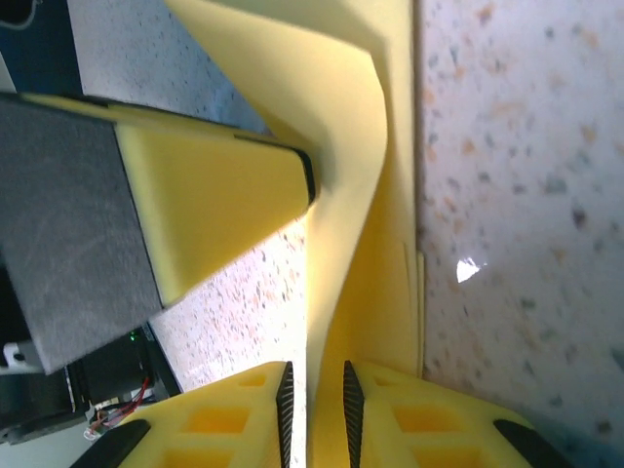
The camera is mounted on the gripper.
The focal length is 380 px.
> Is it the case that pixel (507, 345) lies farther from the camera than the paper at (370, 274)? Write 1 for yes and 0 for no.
0
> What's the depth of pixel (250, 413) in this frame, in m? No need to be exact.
Approx. 0.07m
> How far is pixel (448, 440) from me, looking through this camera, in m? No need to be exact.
Approx. 0.06m
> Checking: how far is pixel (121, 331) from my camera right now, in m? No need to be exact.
Approx. 0.08m
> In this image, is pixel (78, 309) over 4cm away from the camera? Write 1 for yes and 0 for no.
1
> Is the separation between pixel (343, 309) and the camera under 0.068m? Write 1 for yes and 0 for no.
0
